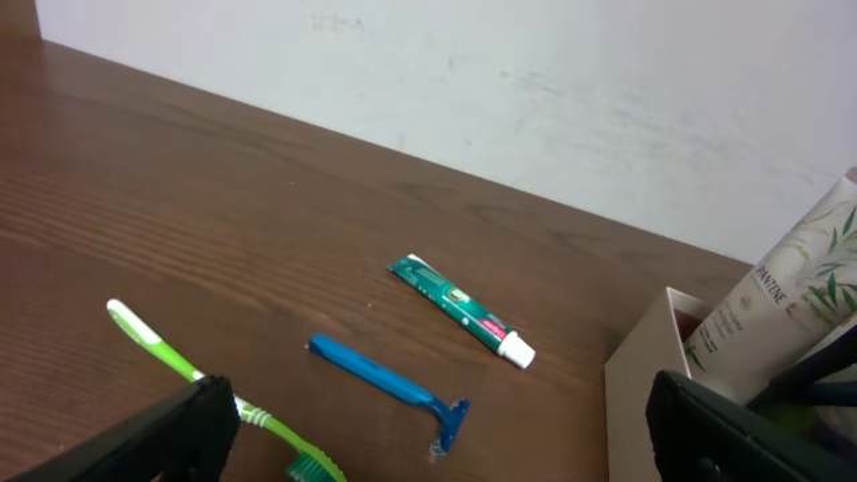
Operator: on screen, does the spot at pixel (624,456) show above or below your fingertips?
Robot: below
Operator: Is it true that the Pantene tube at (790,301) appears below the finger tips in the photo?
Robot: nope
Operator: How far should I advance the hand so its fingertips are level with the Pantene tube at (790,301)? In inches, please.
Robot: 5.0 inches
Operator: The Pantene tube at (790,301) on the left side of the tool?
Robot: nope
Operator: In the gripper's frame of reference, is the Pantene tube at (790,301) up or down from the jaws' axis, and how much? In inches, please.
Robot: down: 2.4 inches
